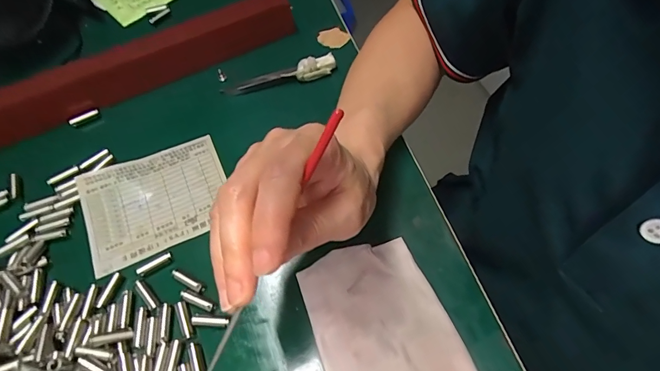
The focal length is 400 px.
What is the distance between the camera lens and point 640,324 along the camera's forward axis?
0.17 m

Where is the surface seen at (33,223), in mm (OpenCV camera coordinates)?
(-223, 28, 300)

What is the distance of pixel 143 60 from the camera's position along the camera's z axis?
1.138 ft

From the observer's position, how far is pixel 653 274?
0.16 m

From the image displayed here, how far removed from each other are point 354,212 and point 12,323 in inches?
9.64

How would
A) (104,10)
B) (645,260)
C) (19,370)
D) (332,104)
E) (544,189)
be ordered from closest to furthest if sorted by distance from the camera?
1. (645,260)
2. (544,189)
3. (19,370)
4. (332,104)
5. (104,10)

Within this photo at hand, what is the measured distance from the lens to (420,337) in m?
0.25

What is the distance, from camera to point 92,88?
1.137 ft

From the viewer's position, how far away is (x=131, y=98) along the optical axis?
371 millimetres

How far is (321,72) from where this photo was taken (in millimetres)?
367

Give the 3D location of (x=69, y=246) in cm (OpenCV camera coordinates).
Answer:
(-19.2, 4.5, 29.4)

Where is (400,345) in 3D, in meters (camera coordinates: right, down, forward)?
(0.043, 0.099, 0.245)

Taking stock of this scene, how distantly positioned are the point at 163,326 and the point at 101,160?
0.16m

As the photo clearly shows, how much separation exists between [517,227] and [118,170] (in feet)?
0.97

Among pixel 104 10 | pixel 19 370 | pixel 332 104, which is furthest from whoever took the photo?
pixel 104 10

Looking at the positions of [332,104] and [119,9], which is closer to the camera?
[332,104]

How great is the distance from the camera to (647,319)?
165 mm

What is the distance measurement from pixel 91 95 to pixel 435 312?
13.20 inches

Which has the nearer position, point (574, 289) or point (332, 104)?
point (574, 289)

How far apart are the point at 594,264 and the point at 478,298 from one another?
9.5cm

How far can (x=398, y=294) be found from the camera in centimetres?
26.2

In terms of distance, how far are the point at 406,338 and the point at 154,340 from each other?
0.523 feet
